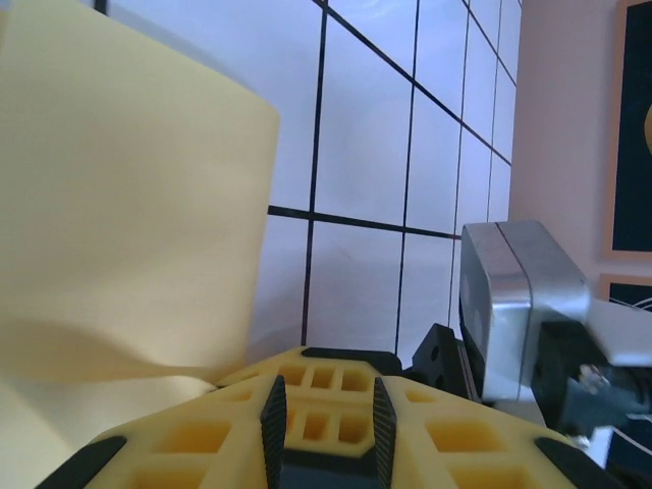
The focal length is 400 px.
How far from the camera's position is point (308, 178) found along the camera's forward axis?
0.188 meters

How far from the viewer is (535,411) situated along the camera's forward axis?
0.107 metres

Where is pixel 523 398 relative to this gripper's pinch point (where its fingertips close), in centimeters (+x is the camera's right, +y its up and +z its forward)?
(5.2, -0.6, 1.3)

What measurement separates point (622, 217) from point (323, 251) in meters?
0.483

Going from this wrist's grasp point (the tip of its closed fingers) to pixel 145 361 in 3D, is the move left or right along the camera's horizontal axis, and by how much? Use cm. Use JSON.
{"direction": "left", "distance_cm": 5.9}

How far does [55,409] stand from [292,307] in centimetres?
9.8

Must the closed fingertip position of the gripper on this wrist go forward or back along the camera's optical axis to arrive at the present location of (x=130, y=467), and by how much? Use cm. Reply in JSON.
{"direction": "back", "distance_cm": 3.8}

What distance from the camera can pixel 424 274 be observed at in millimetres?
303

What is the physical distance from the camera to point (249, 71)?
0.156m

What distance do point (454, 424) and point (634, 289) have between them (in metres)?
0.556

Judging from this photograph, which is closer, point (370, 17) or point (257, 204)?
point (257, 204)

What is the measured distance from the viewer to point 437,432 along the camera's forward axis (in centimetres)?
6.9

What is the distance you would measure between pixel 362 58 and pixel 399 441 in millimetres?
205

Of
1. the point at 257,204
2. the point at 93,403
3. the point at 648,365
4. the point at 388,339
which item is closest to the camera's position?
the point at 648,365

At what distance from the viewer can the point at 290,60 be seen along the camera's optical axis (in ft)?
0.572

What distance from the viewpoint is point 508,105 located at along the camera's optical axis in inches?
18.97

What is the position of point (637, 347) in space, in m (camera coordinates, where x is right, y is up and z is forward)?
(0.069, -0.022, 0.087)

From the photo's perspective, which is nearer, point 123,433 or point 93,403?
point 123,433

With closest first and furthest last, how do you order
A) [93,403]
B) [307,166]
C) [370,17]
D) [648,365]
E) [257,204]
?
[648,365] < [93,403] < [257,204] < [307,166] < [370,17]

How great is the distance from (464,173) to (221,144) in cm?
27.2

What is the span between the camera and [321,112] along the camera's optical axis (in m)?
0.193

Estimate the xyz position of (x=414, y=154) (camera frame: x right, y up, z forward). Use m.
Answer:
(0.062, 0.064, 0.278)

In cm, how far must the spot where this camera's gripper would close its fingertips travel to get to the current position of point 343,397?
4.4

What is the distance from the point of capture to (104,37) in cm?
11.3

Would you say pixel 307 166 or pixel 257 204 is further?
pixel 307 166

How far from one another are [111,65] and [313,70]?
9.6 cm

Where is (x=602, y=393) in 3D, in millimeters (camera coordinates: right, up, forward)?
(63, -33, 91)
